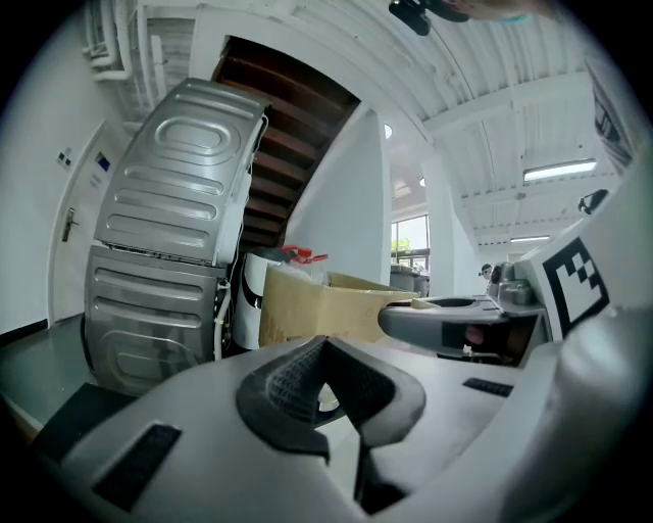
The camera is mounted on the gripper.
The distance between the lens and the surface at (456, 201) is 2.26 m.
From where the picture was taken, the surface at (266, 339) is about 0.60 m away.
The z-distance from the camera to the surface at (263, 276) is 1.13 m.
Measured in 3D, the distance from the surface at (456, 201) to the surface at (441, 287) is 2.20 m.
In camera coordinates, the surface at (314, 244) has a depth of 1.58 m.
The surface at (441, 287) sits 1.22 m from the camera.
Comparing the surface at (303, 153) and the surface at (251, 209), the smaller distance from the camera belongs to the surface at (303, 153).
